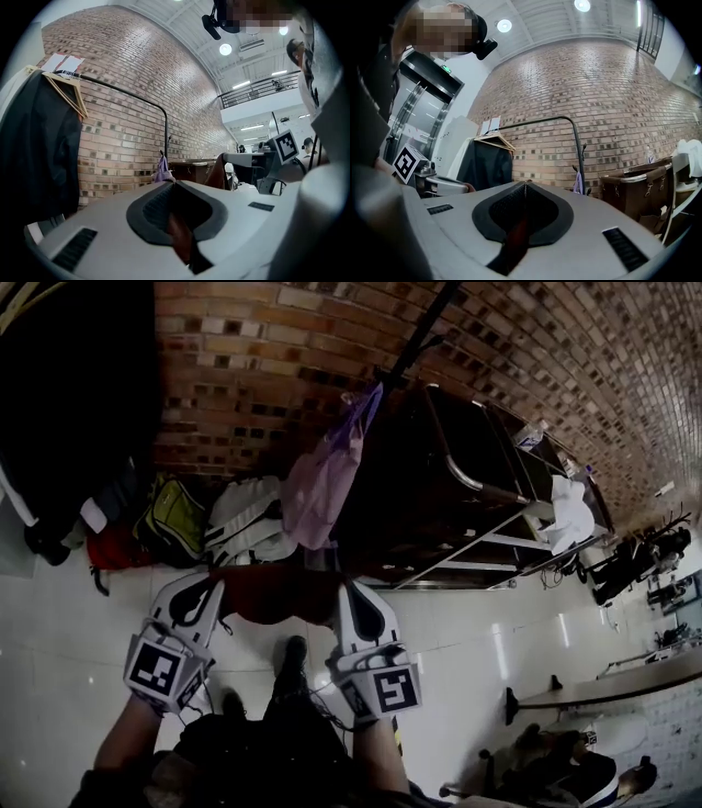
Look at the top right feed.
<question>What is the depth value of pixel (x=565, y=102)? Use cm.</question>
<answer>89.3</answer>
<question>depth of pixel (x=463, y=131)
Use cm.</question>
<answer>119.2</answer>
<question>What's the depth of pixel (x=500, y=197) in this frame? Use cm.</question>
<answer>6.8</answer>
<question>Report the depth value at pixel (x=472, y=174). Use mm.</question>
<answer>582</answer>
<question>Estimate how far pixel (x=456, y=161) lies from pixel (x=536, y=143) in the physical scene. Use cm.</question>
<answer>84.6</answer>
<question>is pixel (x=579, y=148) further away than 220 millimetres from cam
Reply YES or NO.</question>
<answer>YES</answer>
